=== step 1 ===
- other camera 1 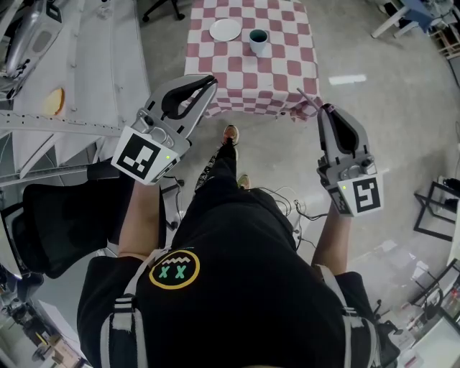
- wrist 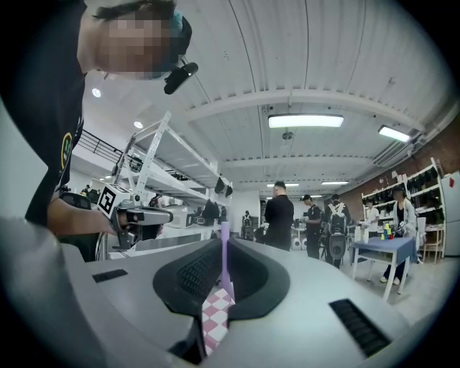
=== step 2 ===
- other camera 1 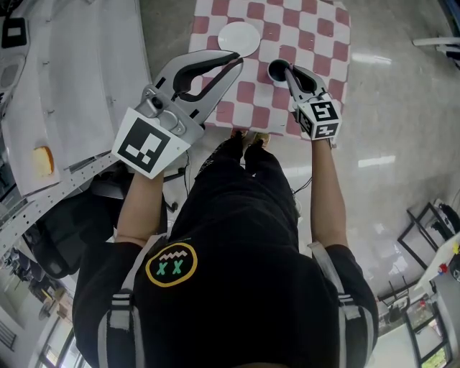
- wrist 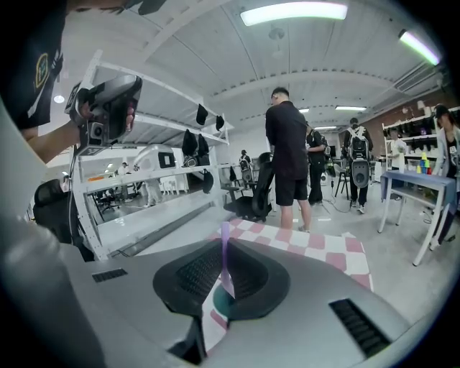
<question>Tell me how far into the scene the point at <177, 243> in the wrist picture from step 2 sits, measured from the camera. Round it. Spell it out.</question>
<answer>one hundred nineteen centimetres</answer>
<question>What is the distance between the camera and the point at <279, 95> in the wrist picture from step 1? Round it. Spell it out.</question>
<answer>one hundred seventeen centimetres</answer>
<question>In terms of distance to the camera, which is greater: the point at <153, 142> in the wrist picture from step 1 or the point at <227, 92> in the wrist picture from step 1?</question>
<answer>the point at <227, 92> in the wrist picture from step 1</answer>
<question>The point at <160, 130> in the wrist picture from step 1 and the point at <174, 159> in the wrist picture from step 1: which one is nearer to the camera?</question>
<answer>the point at <160, 130> in the wrist picture from step 1</answer>
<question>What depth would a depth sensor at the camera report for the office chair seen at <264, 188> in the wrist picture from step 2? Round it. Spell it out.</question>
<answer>one hundred twenty-four centimetres</answer>
